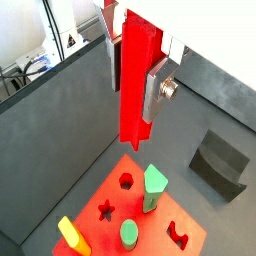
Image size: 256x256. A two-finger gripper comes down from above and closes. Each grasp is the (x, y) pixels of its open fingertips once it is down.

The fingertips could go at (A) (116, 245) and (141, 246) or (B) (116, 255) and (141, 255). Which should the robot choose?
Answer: A

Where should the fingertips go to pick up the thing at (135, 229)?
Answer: [[115, 236], [142, 237]]

